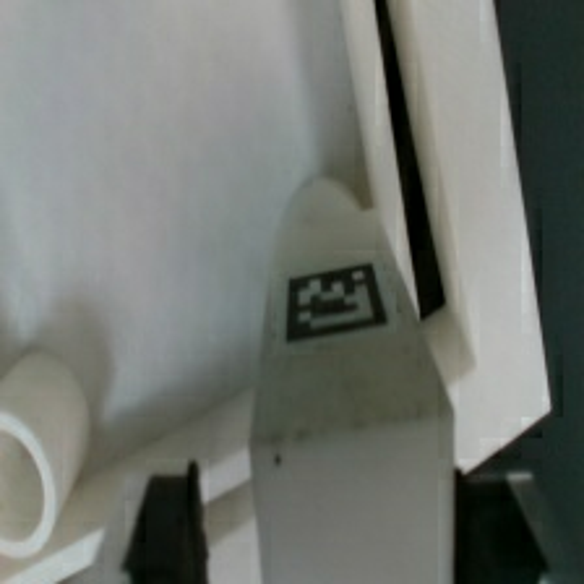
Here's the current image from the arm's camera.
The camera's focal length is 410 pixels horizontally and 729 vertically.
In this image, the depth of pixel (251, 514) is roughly 143 millimetres.
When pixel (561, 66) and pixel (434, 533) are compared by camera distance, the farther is pixel (561, 66).
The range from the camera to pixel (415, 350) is 73 millimetres.
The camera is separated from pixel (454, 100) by 113 millimetres.
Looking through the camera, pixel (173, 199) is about 146 millimetres away.
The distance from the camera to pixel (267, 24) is 134 millimetres.
